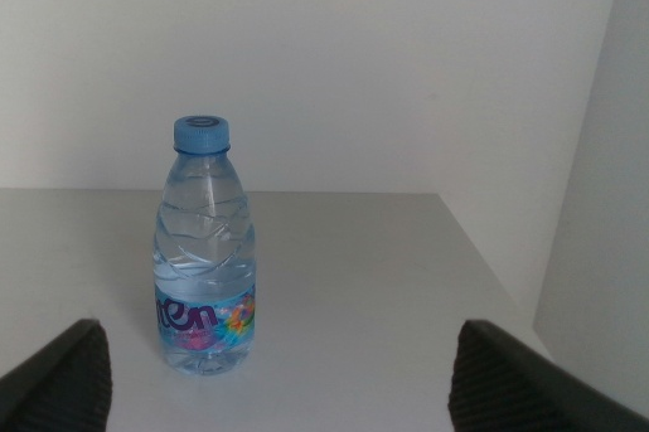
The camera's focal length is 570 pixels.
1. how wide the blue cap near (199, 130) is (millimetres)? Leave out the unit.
31
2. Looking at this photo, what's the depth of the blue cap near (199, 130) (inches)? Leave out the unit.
12.6
